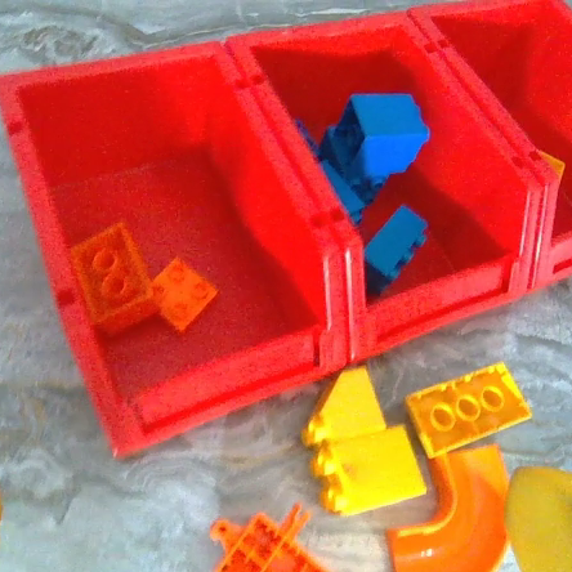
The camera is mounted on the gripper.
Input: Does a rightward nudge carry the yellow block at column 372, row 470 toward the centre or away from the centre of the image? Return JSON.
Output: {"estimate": "away from the centre"}
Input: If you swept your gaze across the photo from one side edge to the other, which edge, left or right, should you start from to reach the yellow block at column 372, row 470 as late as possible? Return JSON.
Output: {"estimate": "left"}
